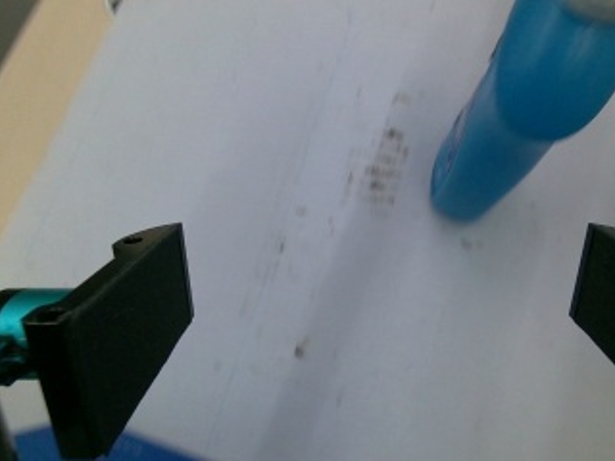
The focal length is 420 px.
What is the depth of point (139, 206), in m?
0.318
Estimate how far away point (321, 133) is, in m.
0.332
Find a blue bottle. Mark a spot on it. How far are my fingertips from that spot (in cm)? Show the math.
Where the fingertips would meet: at (382, 253), depth ~ 11.2 cm
Blue bottle: at (569, 43), depth ~ 15.1 cm
Forward = object depth - fingertip depth = 15.1 - 11.2 = 3.9 cm
Right of the fingertips ~ 7.3 cm
Down from the fingertips ~ -7.5 cm
Straight-line distance = sqrt(forward**2 + right**2 + down**2) = sqrt(3.9**2 + 7.3**2 + (-7.5)**2) = 11.2 cm
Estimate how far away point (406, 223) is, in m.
0.312
